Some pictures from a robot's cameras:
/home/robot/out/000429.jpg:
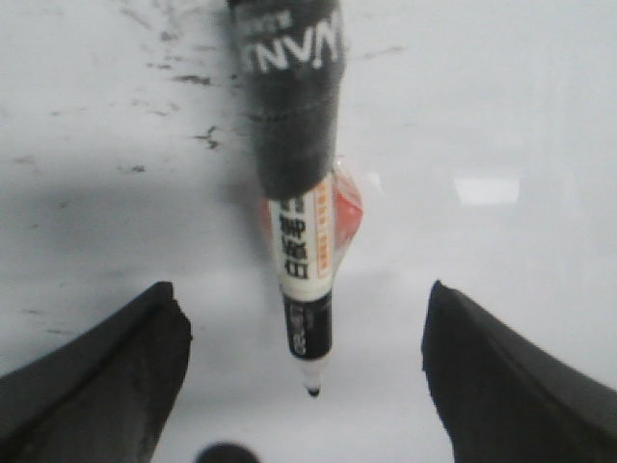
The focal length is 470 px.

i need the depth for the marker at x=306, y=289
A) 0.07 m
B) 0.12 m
B
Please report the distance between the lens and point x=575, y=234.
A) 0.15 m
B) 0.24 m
A
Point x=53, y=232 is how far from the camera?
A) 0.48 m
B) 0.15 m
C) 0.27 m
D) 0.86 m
B
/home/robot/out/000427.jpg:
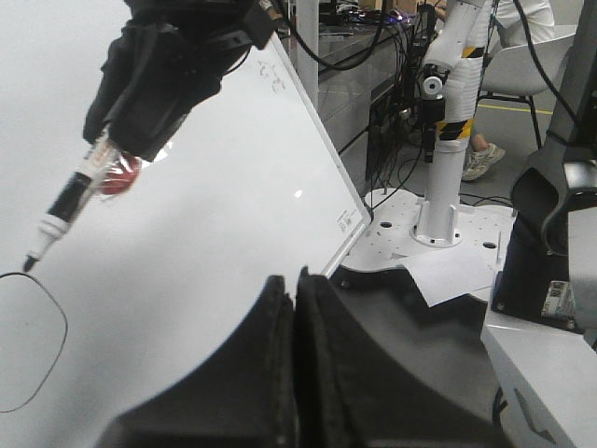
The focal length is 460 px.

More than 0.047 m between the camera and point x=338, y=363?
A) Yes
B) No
A
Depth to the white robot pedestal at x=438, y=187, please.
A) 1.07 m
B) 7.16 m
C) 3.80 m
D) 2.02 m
D
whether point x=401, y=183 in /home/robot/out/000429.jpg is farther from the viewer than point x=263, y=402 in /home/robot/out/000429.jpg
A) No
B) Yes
A
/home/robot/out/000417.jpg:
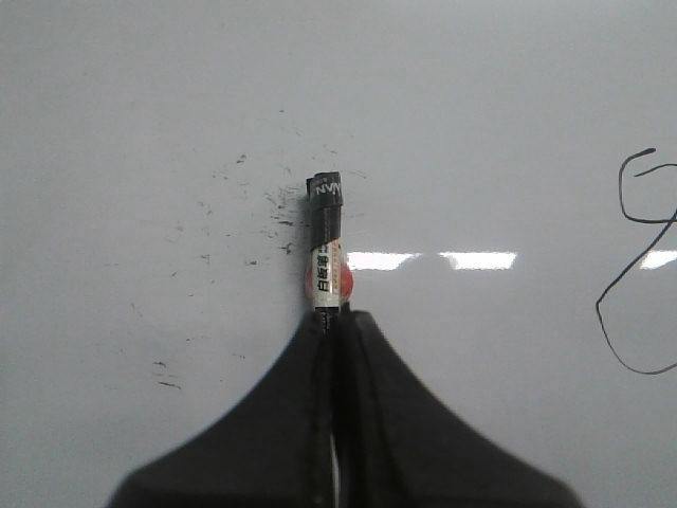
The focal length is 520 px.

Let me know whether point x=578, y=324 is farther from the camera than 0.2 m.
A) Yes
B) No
A
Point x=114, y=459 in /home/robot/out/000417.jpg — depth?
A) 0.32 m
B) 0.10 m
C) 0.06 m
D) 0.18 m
A
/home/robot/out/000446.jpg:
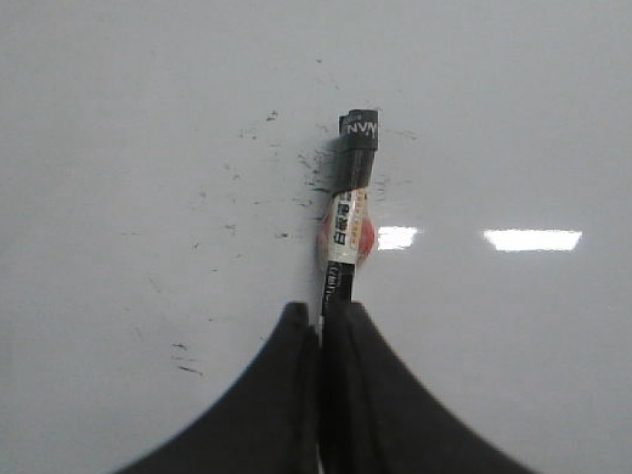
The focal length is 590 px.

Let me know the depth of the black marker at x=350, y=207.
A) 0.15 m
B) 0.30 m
B
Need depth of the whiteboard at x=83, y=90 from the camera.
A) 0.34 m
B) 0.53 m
A
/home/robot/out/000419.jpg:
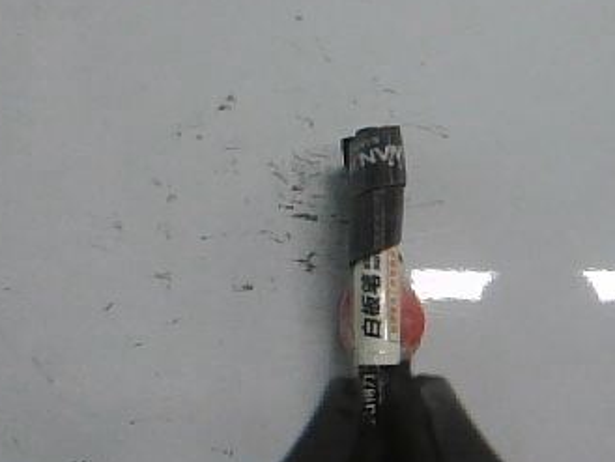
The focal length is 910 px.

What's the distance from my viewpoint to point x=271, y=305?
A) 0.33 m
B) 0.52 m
A
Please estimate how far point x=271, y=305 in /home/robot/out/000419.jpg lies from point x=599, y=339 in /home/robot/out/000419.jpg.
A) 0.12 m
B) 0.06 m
A
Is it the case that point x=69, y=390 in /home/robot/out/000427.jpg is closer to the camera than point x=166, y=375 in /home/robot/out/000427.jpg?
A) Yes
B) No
A
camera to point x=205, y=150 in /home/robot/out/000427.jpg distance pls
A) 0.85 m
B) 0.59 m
B
